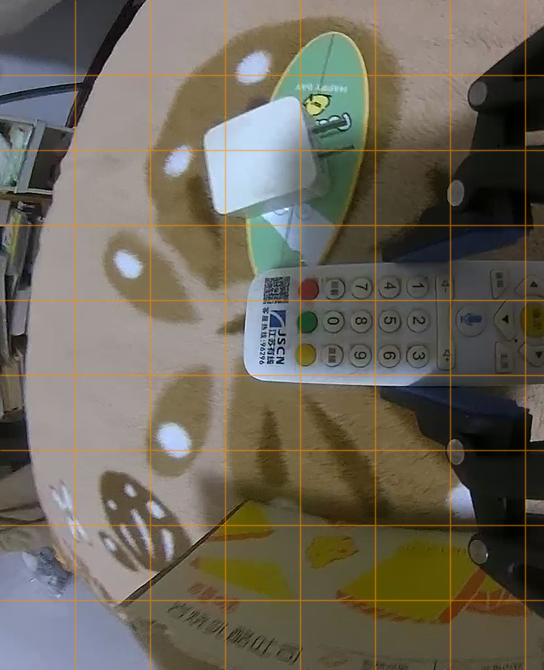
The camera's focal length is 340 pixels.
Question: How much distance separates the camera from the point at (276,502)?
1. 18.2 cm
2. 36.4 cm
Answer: 1. 18.2 cm

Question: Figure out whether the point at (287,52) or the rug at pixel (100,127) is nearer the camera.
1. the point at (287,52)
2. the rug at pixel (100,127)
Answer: 1. the point at (287,52)

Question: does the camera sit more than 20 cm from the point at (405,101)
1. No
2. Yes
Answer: 1. No

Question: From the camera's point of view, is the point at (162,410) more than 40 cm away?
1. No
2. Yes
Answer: 1. No

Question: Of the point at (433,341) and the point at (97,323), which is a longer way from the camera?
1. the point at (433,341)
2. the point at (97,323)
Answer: 2. the point at (97,323)

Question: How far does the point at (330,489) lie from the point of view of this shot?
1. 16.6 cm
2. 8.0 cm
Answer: 1. 16.6 cm

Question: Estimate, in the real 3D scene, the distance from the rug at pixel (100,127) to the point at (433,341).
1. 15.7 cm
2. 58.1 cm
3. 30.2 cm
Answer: 3. 30.2 cm

